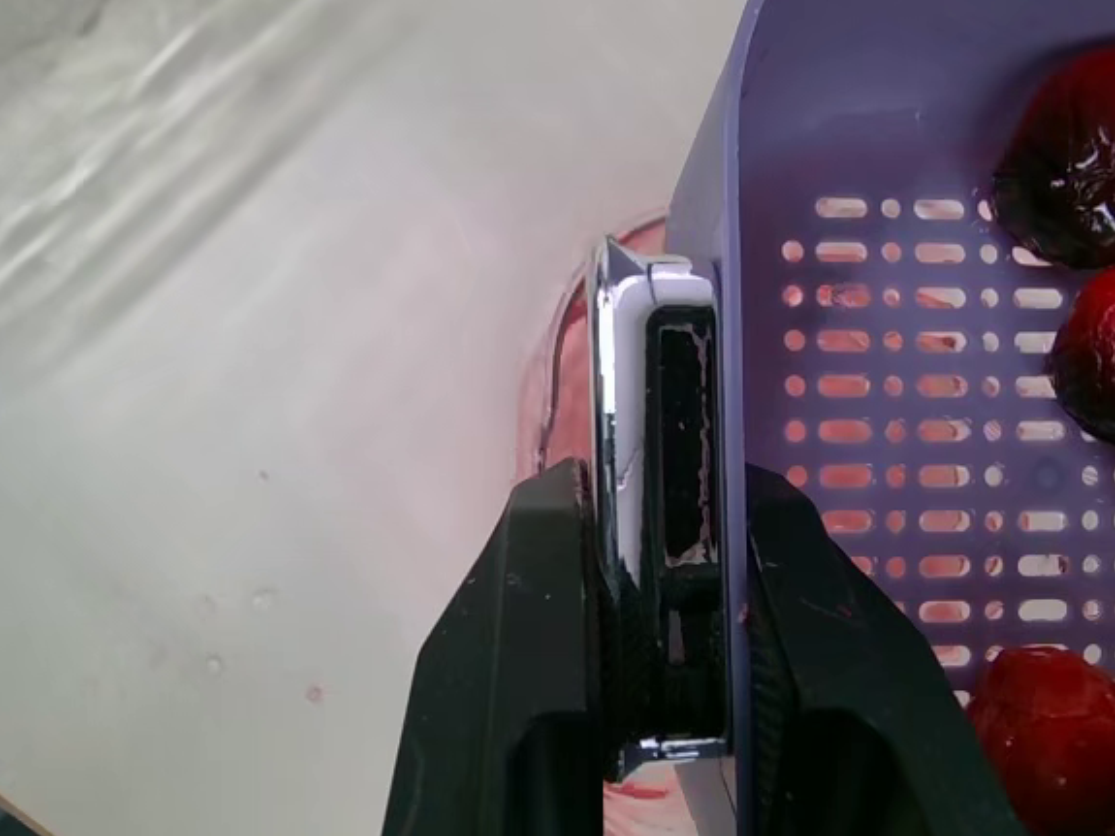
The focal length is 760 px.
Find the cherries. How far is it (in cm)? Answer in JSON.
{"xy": [1096, 127], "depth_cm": 11.9}
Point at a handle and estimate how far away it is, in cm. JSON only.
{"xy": [660, 398], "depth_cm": 7.0}
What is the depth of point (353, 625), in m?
0.222
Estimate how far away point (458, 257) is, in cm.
23.6
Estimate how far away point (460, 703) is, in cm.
6.0
